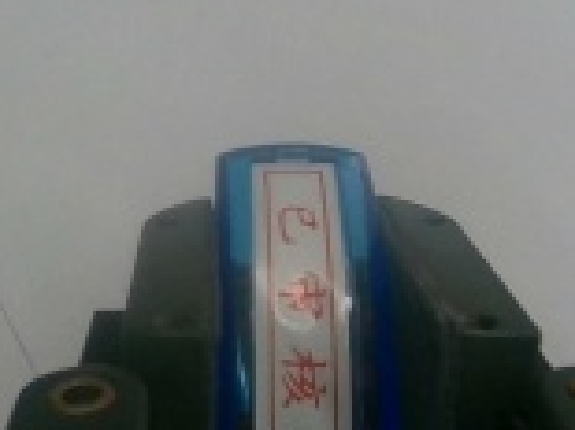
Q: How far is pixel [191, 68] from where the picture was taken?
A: 215 millimeters.
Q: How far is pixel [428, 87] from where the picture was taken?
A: 222 millimeters.
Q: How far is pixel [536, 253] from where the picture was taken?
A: 202 millimeters.
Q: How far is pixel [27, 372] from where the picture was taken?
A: 171 millimeters.
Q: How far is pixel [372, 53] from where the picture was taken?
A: 226 millimeters.
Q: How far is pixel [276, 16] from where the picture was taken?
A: 228 millimeters.
